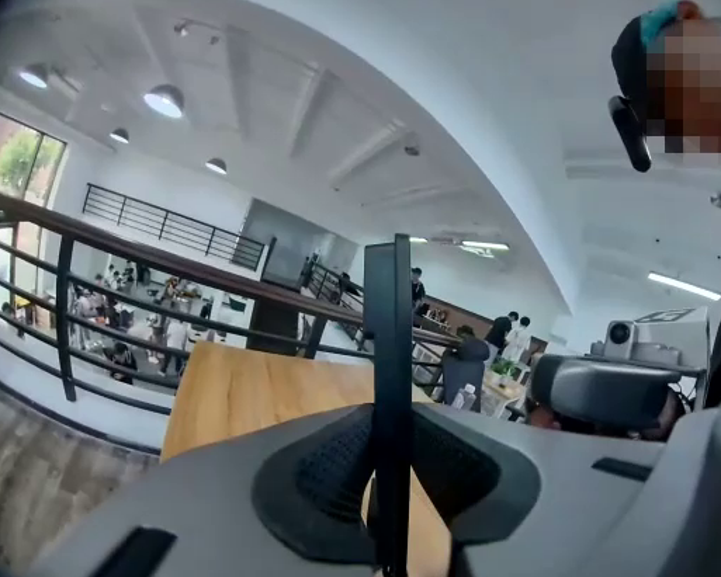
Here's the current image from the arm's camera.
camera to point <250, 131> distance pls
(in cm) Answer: About 433.0 centimeters from the camera.
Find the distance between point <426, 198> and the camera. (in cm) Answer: 425.0 centimeters from the camera.
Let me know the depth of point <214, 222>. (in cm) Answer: Roughly 512.0 centimeters from the viewpoint.
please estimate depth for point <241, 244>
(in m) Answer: Maybe 5.604 meters.
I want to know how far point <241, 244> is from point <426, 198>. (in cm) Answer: Somewhere around 492.5 centimeters.
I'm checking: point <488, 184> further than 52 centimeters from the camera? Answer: Yes
